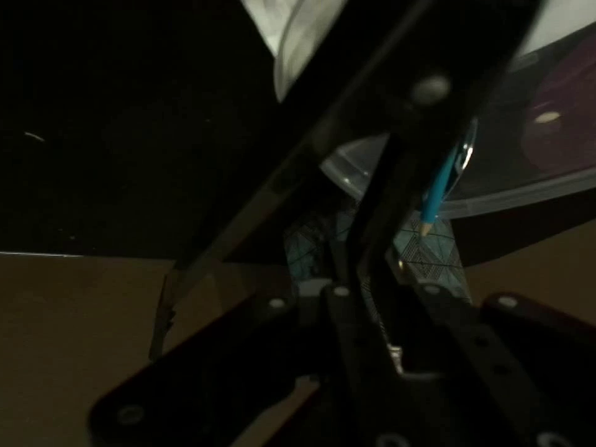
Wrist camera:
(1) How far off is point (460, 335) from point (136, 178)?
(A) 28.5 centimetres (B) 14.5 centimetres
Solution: (A) 28.5 centimetres
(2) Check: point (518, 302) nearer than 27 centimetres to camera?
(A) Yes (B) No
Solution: (A) Yes
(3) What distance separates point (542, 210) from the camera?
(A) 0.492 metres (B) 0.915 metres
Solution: (A) 0.492 metres
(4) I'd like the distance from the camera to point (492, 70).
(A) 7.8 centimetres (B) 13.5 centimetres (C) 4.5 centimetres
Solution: (A) 7.8 centimetres
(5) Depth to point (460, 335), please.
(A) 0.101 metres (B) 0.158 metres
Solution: (A) 0.101 metres
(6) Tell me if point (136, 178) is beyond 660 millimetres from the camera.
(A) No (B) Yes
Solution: (A) No
